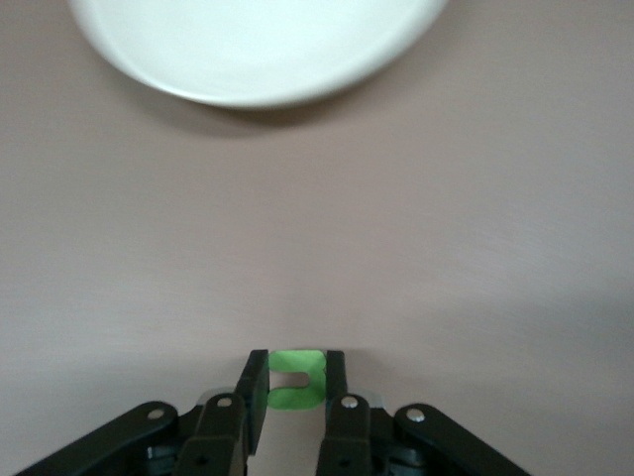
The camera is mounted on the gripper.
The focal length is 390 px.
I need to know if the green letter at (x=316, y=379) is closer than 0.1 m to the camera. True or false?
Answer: False
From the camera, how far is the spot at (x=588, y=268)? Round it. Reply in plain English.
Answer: From the viewpoint of this photo, the spot at (x=588, y=268) is 0.17 m away.
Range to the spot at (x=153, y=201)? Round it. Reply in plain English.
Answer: The camera is separated from the spot at (x=153, y=201) by 0.19 m.
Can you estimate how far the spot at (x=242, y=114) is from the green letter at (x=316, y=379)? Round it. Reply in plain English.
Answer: The estimated distance from the spot at (x=242, y=114) to the green letter at (x=316, y=379) is 0.14 m.
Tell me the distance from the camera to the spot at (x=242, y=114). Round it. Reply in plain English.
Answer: The distance between the lens and the spot at (x=242, y=114) is 0.20 m.
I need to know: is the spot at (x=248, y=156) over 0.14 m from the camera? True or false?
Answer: True
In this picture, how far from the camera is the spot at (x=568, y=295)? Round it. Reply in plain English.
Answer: The scene depth at the spot at (x=568, y=295) is 0.16 m.
